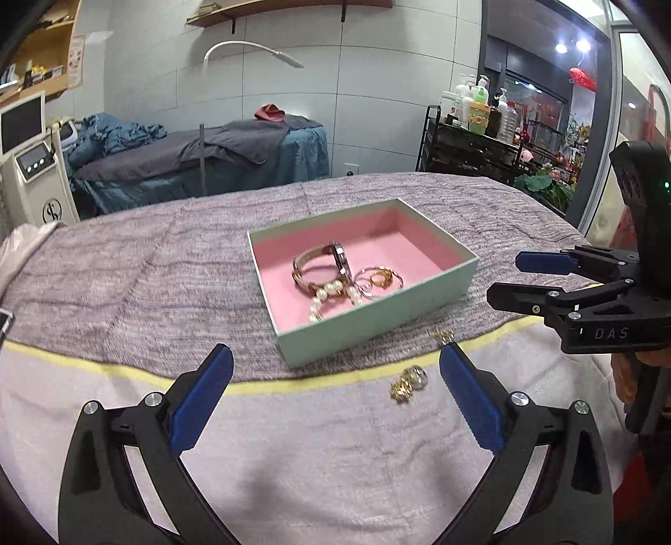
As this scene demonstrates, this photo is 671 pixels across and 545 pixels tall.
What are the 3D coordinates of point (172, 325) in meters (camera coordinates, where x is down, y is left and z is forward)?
(0.054, 0.161, 0.216)

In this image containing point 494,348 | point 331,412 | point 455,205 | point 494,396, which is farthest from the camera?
point 455,205

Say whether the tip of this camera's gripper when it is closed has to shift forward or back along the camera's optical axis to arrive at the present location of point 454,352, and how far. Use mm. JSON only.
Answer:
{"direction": "back", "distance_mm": 36}

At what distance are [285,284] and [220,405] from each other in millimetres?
146

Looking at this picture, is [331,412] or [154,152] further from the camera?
[154,152]

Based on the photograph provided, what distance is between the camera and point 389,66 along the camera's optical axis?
1005mm

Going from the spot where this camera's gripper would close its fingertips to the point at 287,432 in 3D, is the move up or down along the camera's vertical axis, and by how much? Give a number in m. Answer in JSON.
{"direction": "down", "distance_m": 0.078}

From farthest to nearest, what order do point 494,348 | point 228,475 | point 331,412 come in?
1. point 494,348
2. point 331,412
3. point 228,475

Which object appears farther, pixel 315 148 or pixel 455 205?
pixel 315 148

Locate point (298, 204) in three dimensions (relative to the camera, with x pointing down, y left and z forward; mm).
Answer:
(-109, 60, 415)

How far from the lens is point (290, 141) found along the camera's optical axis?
0.825 metres

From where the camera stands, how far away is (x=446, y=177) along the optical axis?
20.29 inches

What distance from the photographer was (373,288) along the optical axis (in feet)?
0.885

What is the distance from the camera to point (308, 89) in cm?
116.9

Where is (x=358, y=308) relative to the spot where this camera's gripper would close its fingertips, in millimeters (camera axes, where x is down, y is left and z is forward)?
(-8, -17, 53)

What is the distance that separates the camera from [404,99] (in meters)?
1.103

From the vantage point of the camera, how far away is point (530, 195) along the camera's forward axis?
68.75 inches

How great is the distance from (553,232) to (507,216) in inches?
5.60

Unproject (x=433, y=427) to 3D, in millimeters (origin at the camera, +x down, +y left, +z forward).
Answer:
(113, -70, 150)

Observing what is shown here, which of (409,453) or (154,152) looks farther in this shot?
(154,152)

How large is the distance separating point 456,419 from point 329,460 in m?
0.096

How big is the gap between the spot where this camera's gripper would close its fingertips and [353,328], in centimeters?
6.7

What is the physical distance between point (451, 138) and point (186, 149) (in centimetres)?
97.1

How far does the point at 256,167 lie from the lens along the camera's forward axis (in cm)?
80.9

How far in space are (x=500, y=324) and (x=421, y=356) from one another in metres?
0.095

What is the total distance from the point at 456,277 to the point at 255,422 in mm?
209

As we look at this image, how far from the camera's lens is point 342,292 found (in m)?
0.257
